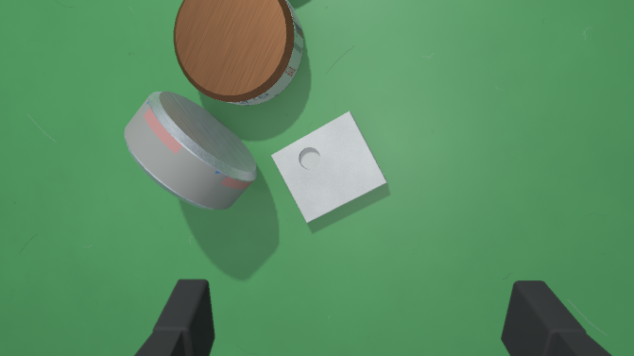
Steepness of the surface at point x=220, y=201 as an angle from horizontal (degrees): 69°
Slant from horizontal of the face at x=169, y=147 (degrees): 4°
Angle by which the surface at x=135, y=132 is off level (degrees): 32°
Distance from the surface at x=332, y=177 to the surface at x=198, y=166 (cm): 9.6 centimetres
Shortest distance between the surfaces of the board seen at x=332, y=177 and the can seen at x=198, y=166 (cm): 1.2 centimetres
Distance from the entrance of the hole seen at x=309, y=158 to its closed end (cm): 0.4 centimetres
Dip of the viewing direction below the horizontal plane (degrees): 78°
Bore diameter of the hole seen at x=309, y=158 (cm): 1.6 centimetres
